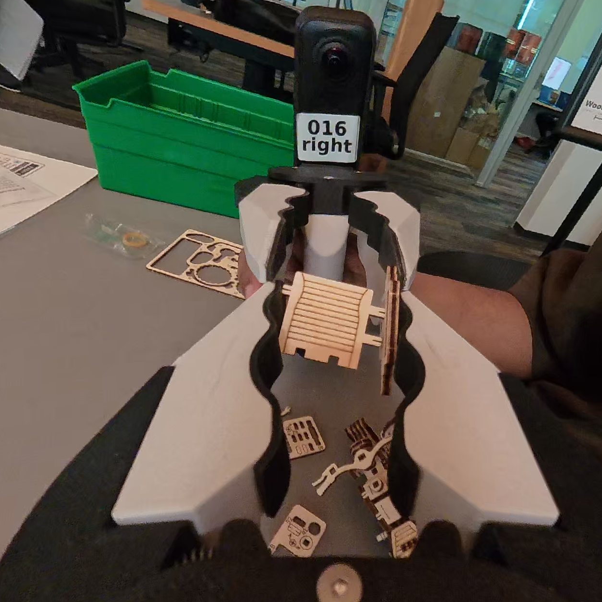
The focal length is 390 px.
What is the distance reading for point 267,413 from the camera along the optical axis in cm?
8.1

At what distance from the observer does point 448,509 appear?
0.204ft

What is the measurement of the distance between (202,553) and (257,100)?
24.58 inches

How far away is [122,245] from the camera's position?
39.2 centimetres

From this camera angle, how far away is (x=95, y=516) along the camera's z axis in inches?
2.54

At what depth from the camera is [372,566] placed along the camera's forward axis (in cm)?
5.0

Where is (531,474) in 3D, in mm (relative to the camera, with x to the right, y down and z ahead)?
(41, 31, 62)

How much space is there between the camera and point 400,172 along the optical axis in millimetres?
3499

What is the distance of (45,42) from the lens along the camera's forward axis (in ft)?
9.828

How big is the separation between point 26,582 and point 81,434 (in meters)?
0.207

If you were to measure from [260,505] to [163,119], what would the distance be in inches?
17.22

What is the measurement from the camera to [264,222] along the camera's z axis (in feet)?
0.491

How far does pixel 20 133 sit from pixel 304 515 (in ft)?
1.914

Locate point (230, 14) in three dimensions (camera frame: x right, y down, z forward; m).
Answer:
(-0.226, -0.996, 1.459)

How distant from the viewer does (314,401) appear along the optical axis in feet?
0.954

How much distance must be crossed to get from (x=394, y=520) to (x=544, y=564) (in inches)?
6.32

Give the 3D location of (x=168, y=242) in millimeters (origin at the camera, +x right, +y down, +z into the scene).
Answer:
(-130, -59, 422)
